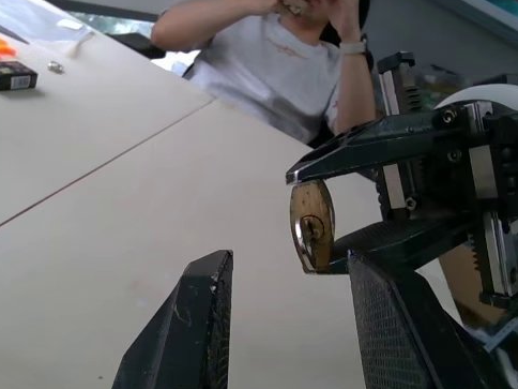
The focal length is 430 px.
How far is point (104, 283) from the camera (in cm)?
25.7
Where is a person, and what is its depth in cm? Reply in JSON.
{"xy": [282, 47], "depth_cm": 98.8}
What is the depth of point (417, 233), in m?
0.145
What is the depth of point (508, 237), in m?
0.152
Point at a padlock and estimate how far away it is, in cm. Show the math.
Pixel: (311, 226)
Edge pixels: (312, 181), (312, 272)
Apparent size = 272 − 181 = 91 px
Physical size ≈ 2.5 cm
Depth = focal length × physical size / apparent size = 430 × 2.5 / 91 = 11.8 cm
